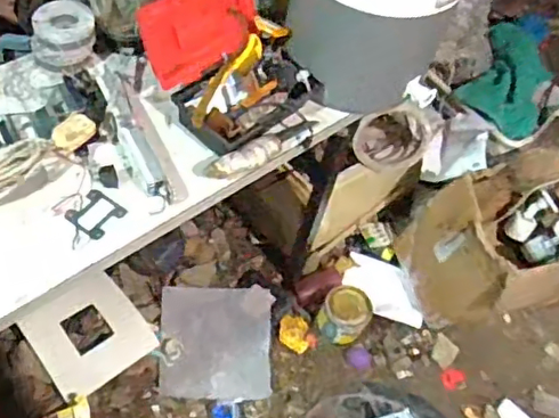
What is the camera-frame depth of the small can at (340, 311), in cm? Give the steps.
Edge pixels: (359, 289), (330, 343)
True size across the view: about 13.9 cm
Size in the image = sqrt((359 - 330)^2 + (343 - 289)^2) = 61 px
Focal length: about 640 px
Depth = focal length * true size / size in the image = 640 * 13.9 / 61 = 145.8 cm
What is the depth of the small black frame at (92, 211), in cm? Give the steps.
Edge pixels: (77, 232), (111, 199)
True size across the view: about 6.4 cm
Size in the image = sqrt((111 - 77)^2 + (232 - 199)^2) = 47 px
Depth = focal length * true size / size in the image = 640 * 6.4 / 47 = 87.1 cm
